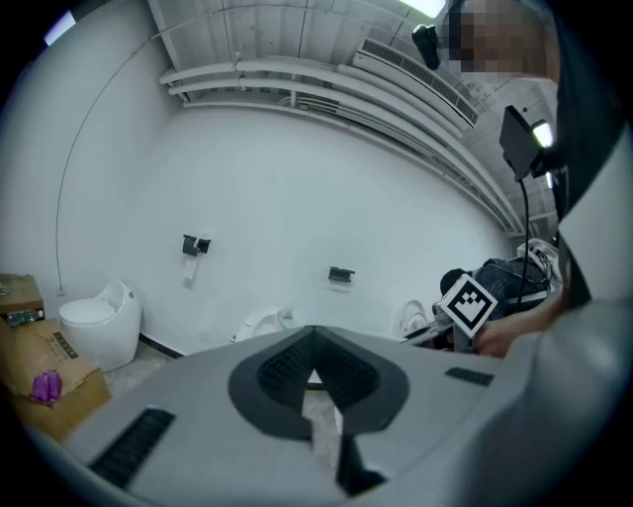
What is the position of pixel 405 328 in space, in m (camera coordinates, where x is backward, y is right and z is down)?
(-0.870, 0.608, 0.513)

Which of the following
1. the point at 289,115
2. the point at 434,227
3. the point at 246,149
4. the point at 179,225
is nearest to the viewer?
the point at 179,225

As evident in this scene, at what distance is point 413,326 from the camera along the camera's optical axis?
908 millimetres

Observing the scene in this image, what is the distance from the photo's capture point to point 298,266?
1125 millimetres

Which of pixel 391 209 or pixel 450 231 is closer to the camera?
pixel 391 209

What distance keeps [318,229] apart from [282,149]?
32.42 inches

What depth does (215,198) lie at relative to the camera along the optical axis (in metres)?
1.04

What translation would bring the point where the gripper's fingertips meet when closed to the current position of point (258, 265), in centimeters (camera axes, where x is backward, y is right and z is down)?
(-96.2, -43.7, 4.0)

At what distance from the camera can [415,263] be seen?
1.33m

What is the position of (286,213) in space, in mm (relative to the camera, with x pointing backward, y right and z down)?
(-1141, -234, -316)

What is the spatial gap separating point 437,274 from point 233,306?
2.01 meters

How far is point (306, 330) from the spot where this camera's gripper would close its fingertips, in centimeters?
1.8

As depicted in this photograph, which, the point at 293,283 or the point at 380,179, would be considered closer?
the point at 293,283

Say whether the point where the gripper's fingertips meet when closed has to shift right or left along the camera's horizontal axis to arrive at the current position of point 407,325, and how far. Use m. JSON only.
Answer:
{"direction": "right", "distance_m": 0.630}

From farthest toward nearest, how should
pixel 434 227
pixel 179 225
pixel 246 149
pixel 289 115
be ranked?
pixel 434 227
pixel 289 115
pixel 246 149
pixel 179 225

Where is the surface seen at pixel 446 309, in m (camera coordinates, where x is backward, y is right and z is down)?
(-0.160, 0.180, 0.077)

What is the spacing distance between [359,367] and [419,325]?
1.25 m

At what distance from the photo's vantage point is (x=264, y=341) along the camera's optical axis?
0.08m

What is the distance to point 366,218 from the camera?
1268mm

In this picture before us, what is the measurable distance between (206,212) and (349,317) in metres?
1.45

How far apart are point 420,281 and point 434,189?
1.18 metres

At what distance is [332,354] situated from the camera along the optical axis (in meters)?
0.08

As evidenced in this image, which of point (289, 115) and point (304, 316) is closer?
point (304, 316)

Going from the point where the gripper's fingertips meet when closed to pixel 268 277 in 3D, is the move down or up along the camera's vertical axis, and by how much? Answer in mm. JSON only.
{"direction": "down", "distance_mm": 129}

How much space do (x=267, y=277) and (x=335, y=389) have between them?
1069mm

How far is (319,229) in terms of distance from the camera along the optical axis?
3.877ft

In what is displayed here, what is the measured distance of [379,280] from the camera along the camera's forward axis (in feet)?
4.07
